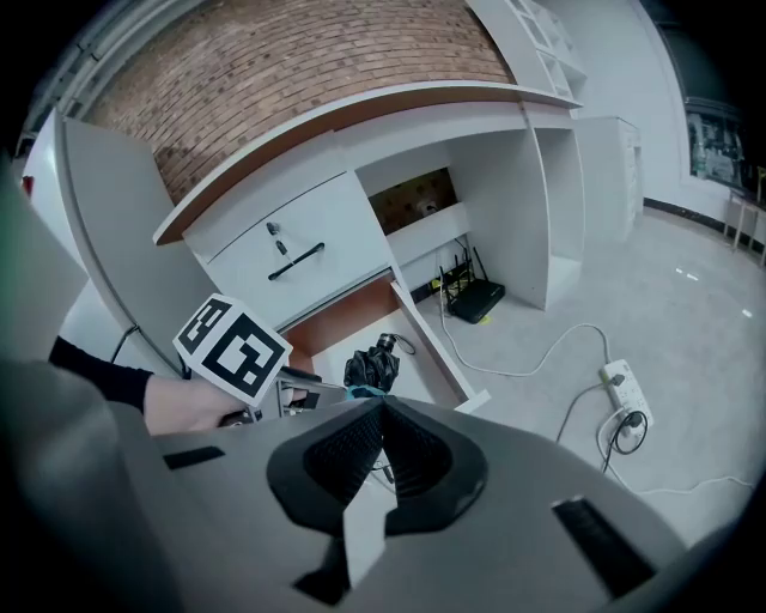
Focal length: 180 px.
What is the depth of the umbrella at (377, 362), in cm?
34.5
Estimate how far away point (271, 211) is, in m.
0.25
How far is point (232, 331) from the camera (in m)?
0.12
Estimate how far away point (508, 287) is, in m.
0.73
